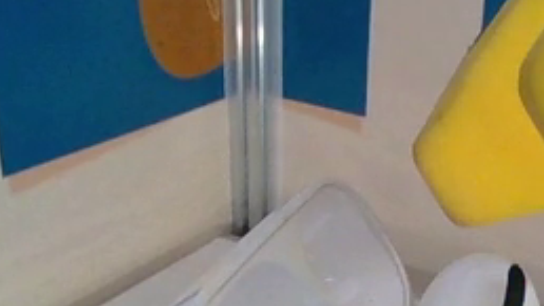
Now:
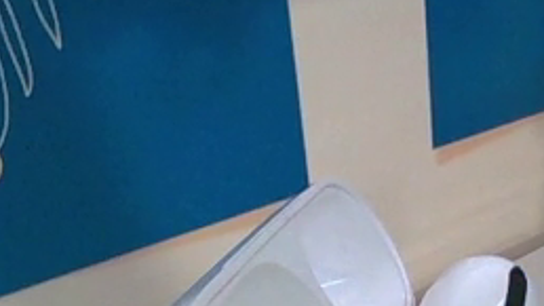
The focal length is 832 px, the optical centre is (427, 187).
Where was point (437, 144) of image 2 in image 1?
[8, 171]
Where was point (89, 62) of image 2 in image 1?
out of view
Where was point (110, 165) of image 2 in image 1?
out of view
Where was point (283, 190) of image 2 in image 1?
out of view
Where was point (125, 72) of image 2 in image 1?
out of view
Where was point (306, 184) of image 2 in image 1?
out of view
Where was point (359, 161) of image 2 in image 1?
out of view
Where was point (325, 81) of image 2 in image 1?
out of view
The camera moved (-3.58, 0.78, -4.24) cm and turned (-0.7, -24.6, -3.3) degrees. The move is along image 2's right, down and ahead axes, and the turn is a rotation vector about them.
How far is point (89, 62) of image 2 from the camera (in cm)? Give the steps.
Match in image 1: out of view, so can't triangulate
Depth: about 52.1 cm
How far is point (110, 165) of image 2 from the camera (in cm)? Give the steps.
Match in image 1: out of view, so can't triangulate
Depth: about 54.9 cm
